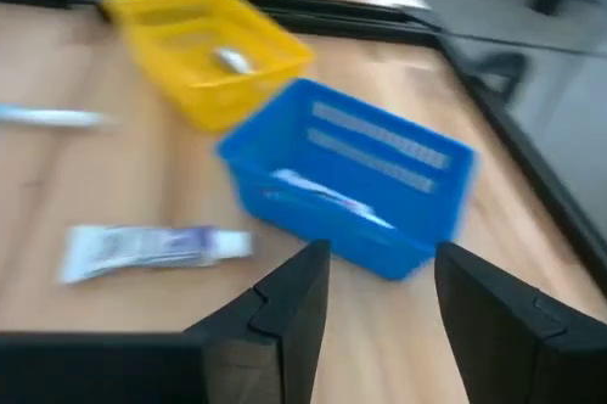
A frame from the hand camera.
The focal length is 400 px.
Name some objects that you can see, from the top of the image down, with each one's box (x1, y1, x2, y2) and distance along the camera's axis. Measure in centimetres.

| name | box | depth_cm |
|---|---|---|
| white object | [215, 46, 253, 74] | 38.5 |
| blue plastic basket | [218, 79, 474, 280] | 32.0 |
| white object | [272, 169, 394, 229] | 30.8 |
| white object | [60, 225, 252, 284] | 22.3 |

